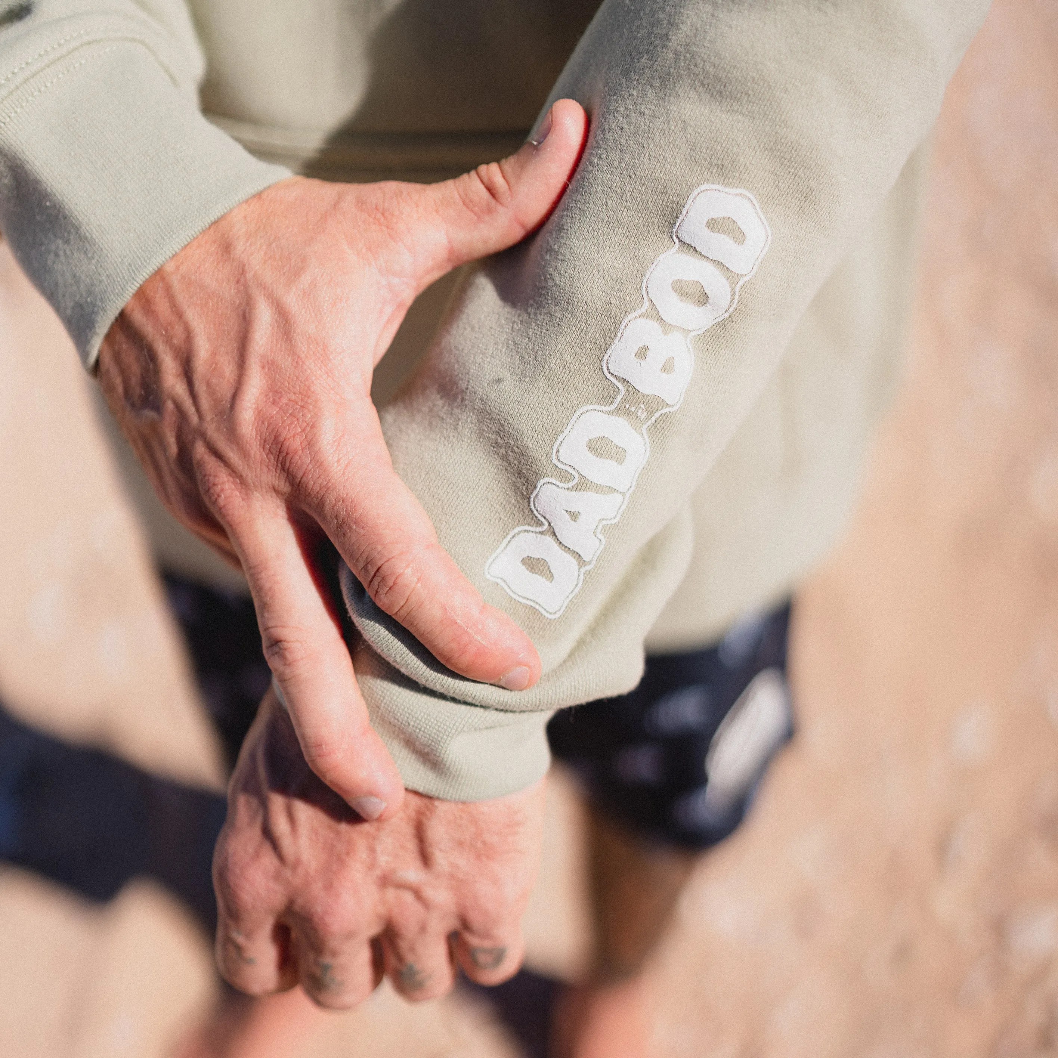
Tell me the distance from the camera to the navy blue shorts near column 609, row 744.
Answer:
65.3 cm
What's the camera's distance to the ribbed cuff near column 451, row 738?
Answer:
41.4 cm
Camera-to-white bubble letter print near column 631, row 371 range?
Answer:
39.2 cm
If you measured straight from the navy blue shorts near column 609, row 744 to the white bubble letter print near column 631, row 371 with a ruler, what would you get?
Answer:
30.6 cm
I'm wondering how far the ribbed cuff near column 451, row 738 is from the surface at column 106, row 872.
Answer:
56.4 cm
Depth of the surface at column 676, row 789 from the viewer?
Answer:
66.1 cm
Next, the distance between the surface at column 414, row 637 and the surface at column 676, row 789.
Answer:
29.4 cm
At what distance from the camera does the surface at column 685, row 320 appear?
Answer:
39.0 cm
